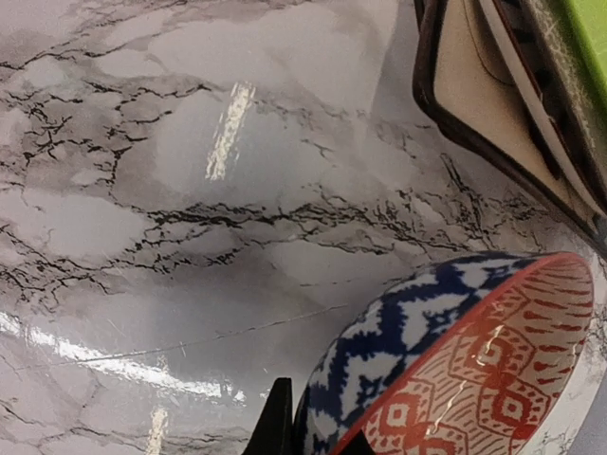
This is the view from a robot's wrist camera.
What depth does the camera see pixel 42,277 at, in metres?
Around 0.101 metres.
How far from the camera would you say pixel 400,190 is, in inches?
Roughly 5.2 inches.
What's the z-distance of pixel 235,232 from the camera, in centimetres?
Roughly 11.8 centimetres from the viewpoint.
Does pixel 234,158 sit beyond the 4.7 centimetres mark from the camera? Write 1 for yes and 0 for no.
1
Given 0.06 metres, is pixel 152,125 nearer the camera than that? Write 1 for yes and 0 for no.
0
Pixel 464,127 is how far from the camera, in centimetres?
It's about 9.2 centimetres away.
